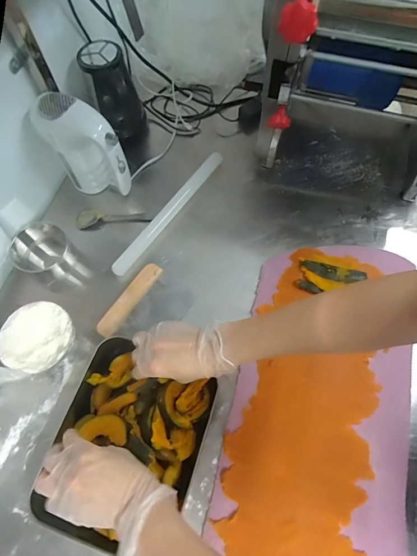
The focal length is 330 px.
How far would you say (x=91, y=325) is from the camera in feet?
2.076

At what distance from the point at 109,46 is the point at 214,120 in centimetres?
25.0

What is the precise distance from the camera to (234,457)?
0.482 metres

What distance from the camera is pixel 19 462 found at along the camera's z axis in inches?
19.10

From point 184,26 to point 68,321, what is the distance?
0.619m

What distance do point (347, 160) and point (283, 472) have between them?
1.989ft

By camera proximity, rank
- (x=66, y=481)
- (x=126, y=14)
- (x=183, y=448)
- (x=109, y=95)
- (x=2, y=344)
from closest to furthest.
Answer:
1. (x=66, y=481)
2. (x=183, y=448)
3. (x=2, y=344)
4. (x=126, y=14)
5. (x=109, y=95)

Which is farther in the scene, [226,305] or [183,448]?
[226,305]

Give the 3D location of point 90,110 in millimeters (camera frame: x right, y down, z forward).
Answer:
(-189, -269, 535)

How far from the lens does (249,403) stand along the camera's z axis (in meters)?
0.510

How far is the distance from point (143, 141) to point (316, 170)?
0.385m

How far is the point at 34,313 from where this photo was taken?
1.709 ft

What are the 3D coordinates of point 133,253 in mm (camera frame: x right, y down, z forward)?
(-136, -45, 605)

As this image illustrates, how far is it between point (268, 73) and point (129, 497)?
0.580 m

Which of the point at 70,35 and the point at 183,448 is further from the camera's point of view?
the point at 70,35

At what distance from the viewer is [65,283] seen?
640mm

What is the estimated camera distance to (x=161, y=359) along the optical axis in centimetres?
41.0

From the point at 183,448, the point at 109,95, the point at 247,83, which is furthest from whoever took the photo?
the point at 247,83

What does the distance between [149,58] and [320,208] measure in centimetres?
50.8

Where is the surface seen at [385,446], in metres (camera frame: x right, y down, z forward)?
(0.259, 0.247, 0.486)

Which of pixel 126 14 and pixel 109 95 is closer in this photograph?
pixel 126 14

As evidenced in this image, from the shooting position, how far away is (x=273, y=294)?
58.3 centimetres

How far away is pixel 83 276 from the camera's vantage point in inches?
26.15
